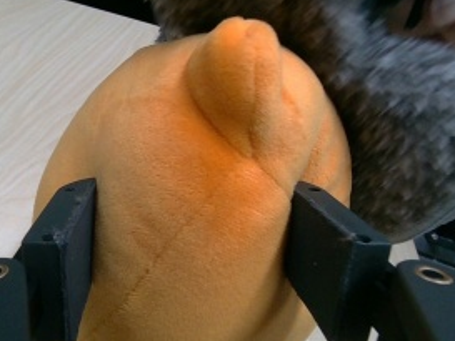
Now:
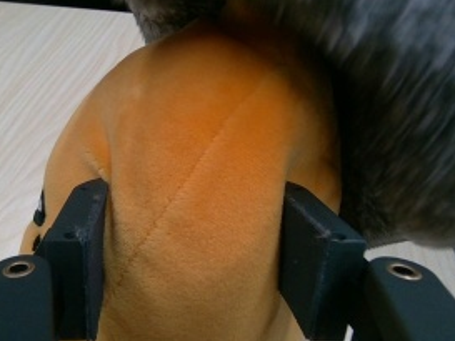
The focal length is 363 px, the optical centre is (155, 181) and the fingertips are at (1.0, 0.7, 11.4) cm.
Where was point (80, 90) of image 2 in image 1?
[99, 79]
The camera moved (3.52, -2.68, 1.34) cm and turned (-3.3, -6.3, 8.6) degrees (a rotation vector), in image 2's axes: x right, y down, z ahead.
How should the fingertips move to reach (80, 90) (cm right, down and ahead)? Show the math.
Match in image 1: (99, 79)
Lens distortion: small
Without the rotation = (99, 79) rotated by (3.3, 6.3, -8.6) degrees = (122, 64)
Disparity in x = 122 - 80 = 42 px
Pixels from centre = 122 - 155 = -33 px
Depth = (focal length * move right - pixels from centre * move ahead) / disparity = (363 * 3.52 - (-33) * 1.34) / 42 = (1277.76 - (-44.22)) / 42 = 1321.98 / 42 = 31.5 cm
Right of the camera = (x - centre x) * depth / focal length = (80 - 155) * 31.5 / 363 = -6.5 cm
Down from the camera = (y - centre y) * depth / focal length = (90 - 181) * 31.5 / 363 = -7.9 cm
Offset = (right, down, depth) - fingertips = (-6.5, -7.9, 31.5) - (1.0, 0.7, 11.4) = (-7.5, -8.6, 20.1) cm
Between the fingers? no
